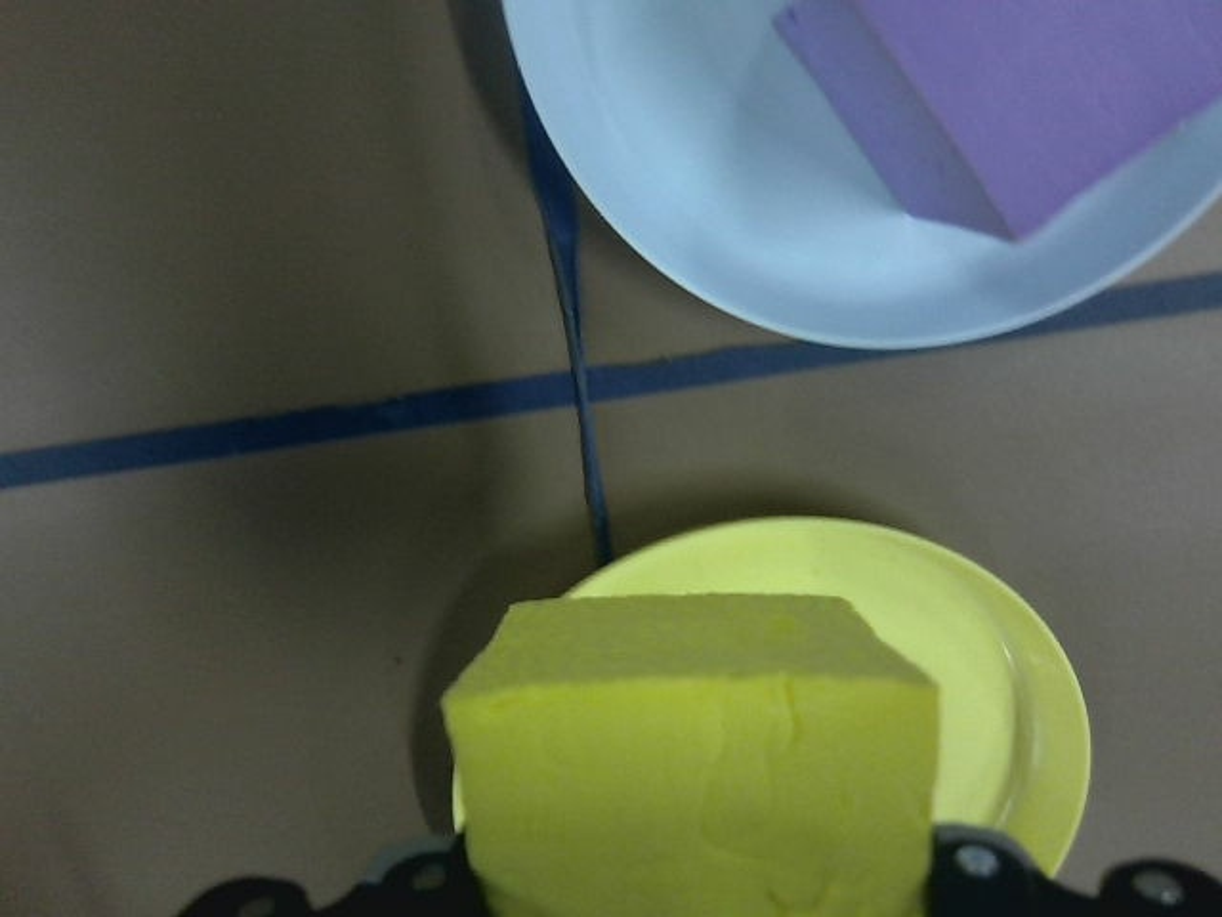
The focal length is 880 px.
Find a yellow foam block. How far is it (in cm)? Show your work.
Pixel: (673, 755)
Edge pixels: (455, 756), (936, 756)
Size in pixels = 936 − 455 = 481 px
True size ≈ 5.9 cm
Distance = focal length × true size / size in pixels = 880 × 5.9 / 481 = 10.8 cm
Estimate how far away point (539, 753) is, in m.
0.109
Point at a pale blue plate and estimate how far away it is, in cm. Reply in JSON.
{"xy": [690, 125], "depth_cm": 21.6}
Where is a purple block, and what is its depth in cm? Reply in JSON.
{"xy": [990, 109], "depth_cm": 15.1}
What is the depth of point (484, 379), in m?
0.238
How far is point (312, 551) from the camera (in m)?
0.253
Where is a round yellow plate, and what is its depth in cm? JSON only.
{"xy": [1016, 734], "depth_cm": 27.4}
